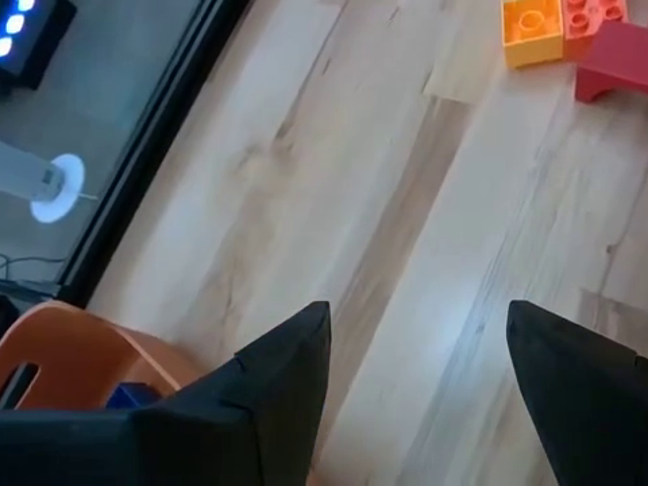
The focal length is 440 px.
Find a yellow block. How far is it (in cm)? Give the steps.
Pixel: (525, 45)
Endpoints: (502, 34), (563, 34)
Apparent size = 563 - 502 = 61 px
Actual size: about 3.2 cm
Distance = focal length * actual size / apparent size = 440 * 3.2 / 61 = 23.1 cm
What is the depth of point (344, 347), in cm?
25.1
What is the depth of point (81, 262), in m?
0.323
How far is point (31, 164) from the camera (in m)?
1.617
